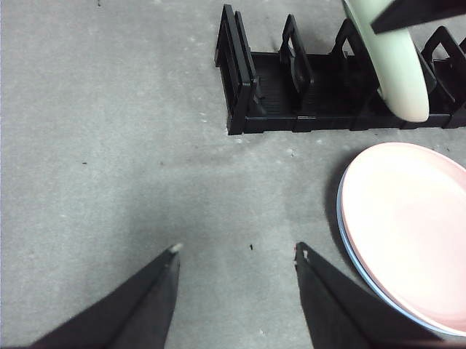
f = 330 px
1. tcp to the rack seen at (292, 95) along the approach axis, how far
Approx. 30.8 centimeters.
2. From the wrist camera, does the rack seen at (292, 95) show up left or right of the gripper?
Right.
